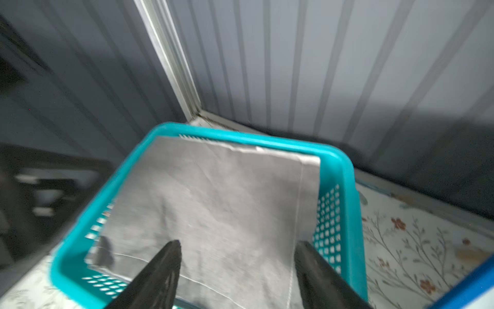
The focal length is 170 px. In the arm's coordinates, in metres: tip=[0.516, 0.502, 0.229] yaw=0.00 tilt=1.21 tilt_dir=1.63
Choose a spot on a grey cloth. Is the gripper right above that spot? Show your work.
Grey cloth: at (229, 198)
Spot straight below the gripper: (259, 286)
Error right in the image ≈ -0.036 m
Error up in the image ≈ 0.091 m
Image right, in the arm's axes = (cos(yaw), sin(yaw)) = (cos(0.00), sin(0.00)) = (1.000, 0.000)
Image up, in the arm's axes = (-sin(yaw), cos(yaw)) = (0.000, 1.000)
Move = error right * image right + error up * image up = -0.036 * (1.000, 0.000) + 0.091 * (0.000, 1.000) = (-0.036, 0.091) m
Target = tip + move = (0.516, 0.502) + (-0.036, 0.091) = (0.480, 0.593) m
Length of the move = sqrt((-0.036)^2 + 0.091^2) = 0.098 m
Lined up (within 0.02 m)? 0.098 >= 0.02, so no
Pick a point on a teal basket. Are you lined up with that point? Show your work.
Teal basket: at (91, 288)
Spot straight below the gripper: (259, 286)
Error right in the image ≈ -0.193 m
Error up in the image ≈ -0.001 m
Image right, in the arm's axes = (cos(yaw), sin(yaw)) = (cos(0.00), sin(0.00)) = (1.000, 0.000)
Image up, in the arm's axes = (-sin(yaw), cos(yaw)) = (0.000, 1.000)
Move = error right * image right + error up * image up = -0.193 * (1.000, 0.000) + (-0.001) * (0.000, 1.000) = (-0.193, -0.001) m
Target = tip + move = (0.516, 0.502) + (-0.193, -0.001) = (0.323, 0.501) m
Length of the move = sqrt((-0.193)^2 + (-0.001)^2) = 0.193 m
Lined up (within 0.02 m)? 0.193 >= 0.02, so no
